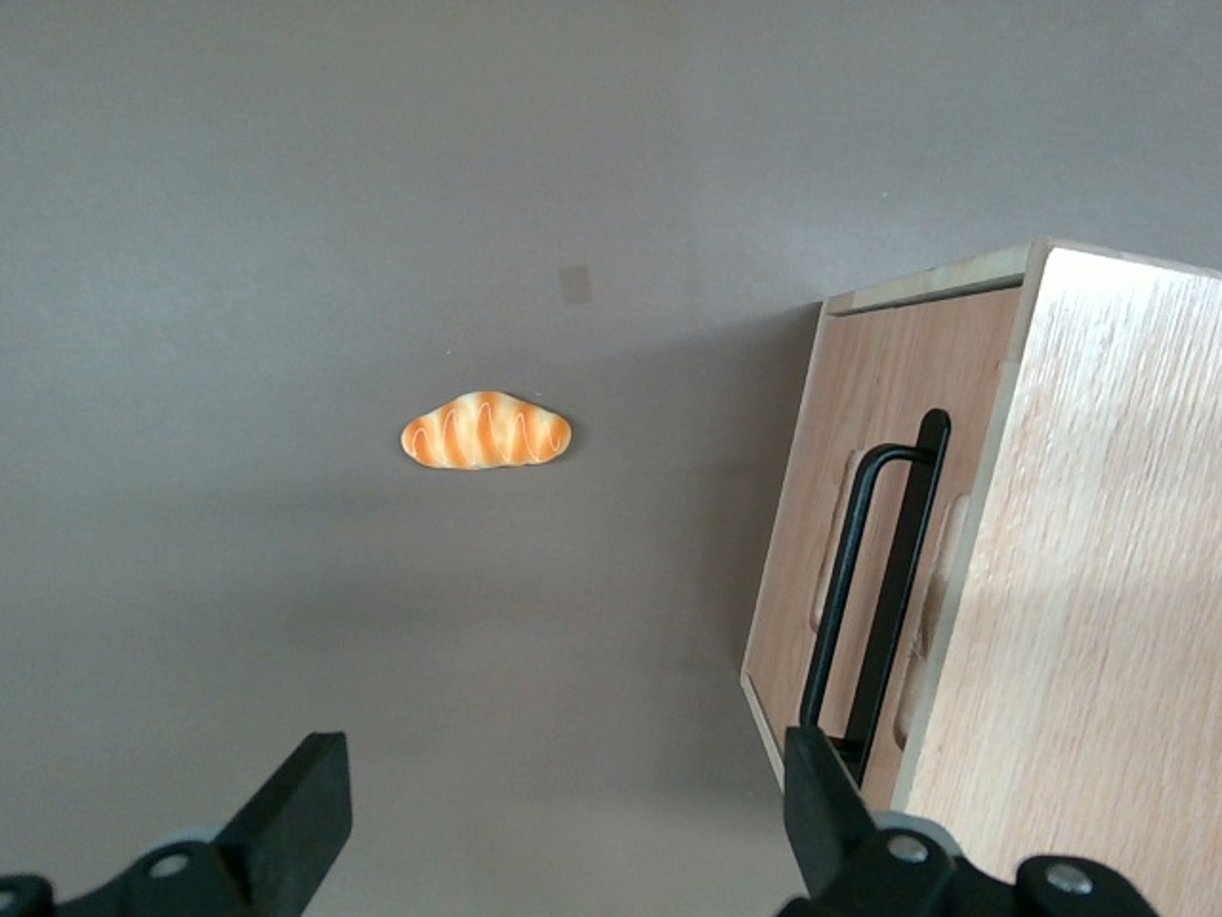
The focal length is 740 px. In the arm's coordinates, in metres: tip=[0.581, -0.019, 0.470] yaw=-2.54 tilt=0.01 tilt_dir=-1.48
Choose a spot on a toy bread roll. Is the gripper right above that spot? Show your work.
Toy bread roll: at (478, 430)
Spot straight below the gripper: (597, 443)
Error right in the image ~ -0.094 m
Error up in the image ~ 0.016 m
Image right, in the arm's axes = (cos(yaw), sin(yaw)) = (cos(-2.54), sin(-2.54)) = (-0.824, -0.566)
Image up, in the arm's axes = (-sin(yaw), cos(yaw)) = (0.566, -0.824)
Move = error right * image right + error up * image up = -0.094 * (-0.824, -0.566) + 0.016 * (0.566, -0.824) = (0.087, 0.040) m
Goal = tip + move = (0.581, -0.019) + (0.087, 0.040) = (0.668, 0.021) m
Length of the move = sqrt(0.087**2 + 0.040**2) = 0.096 m
Lined up (within 0.02 m)? 0.096 >= 0.02, so no
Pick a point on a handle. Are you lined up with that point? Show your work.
Handle: at (927, 457)
Spot straight below the gripper: (597, 443)
Error right in the image ~ 0.165 m
Error up in the image ~ 0.025 m
Image right, in the arm's axes = (cos(yaw), sin(yaw)) = (cos(-2.54), sin(-2.54)) = (-0.824, -0.566)
Image up, in the arm's axes = (-sin(yaw), cos(yaw)) = (0.566, -0.824)
Move = error right * image right + error up * image up = 0.165 * (-0.824, -0.566) + 0.025 * (0.566, -0.824) = (-0.122, -0.114) m
Goal = tip + move = (0.581, -0.019) + (-0.122, -0.114) = (0.459, -0.133) m
Length of the move = sqrt((-0.122)**2 + (-0.114)**2) = 0.167 m
Lined up (within 0.02 m)? 0.167 >= 0.02, so no
